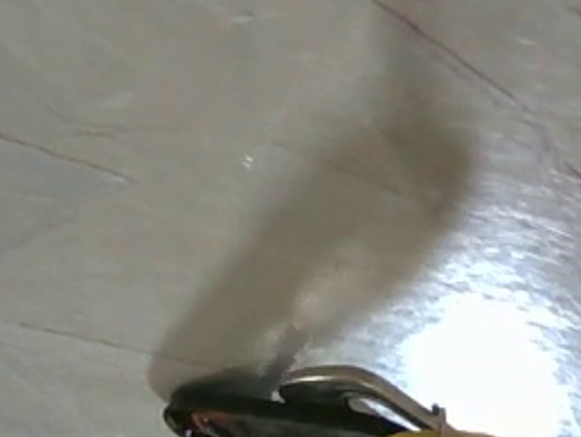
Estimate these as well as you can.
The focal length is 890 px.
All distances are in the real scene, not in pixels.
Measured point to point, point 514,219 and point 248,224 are 2.7 centimeters apart.
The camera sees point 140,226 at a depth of 9.5 centimeters.
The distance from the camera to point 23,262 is 10.3 centimeters.
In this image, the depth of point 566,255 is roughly 9.1 centimeters.
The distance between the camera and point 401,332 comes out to 10.9 centimeters.
